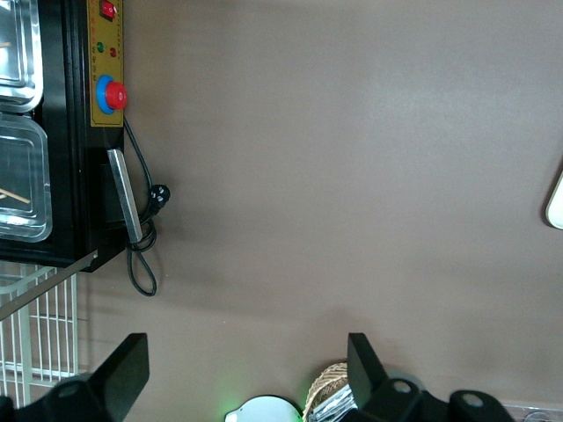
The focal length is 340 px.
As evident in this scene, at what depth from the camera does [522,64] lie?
52.9 centimetres

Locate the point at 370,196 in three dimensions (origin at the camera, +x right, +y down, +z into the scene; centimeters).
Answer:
(15.0, -3.3, 59.1)

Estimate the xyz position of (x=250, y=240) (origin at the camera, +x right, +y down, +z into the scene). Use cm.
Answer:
(-6.1, 4.5, 62.4)

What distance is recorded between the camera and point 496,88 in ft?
1.769

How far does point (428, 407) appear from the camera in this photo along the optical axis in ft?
0.302

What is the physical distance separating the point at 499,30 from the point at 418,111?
6.39 inches

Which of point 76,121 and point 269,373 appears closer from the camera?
point 76,121

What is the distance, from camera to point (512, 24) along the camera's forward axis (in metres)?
0.517

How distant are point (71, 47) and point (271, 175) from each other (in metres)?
0.330

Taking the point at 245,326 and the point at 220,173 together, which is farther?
the point at 245,326

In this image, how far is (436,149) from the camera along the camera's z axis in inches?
22.29

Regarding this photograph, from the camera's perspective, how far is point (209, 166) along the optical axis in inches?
23.38

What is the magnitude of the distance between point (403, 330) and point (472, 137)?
37.0 centimetres

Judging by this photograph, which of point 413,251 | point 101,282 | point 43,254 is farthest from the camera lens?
point 101,282

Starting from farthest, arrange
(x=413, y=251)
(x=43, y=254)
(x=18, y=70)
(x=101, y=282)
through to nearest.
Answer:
(x=101, y=282), (x=413, y=251), (x=43, y=254), (x=18, y=70)

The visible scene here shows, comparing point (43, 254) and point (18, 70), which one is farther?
point (43, 254)

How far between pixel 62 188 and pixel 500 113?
0.674m

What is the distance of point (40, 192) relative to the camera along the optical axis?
0.480m

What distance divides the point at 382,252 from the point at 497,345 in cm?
29.8

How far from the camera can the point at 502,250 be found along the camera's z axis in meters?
0.604

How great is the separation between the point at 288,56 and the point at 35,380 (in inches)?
32.25

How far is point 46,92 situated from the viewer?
0.443 metres

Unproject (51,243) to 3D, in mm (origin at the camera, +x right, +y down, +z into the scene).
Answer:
(-336, 40, 490)
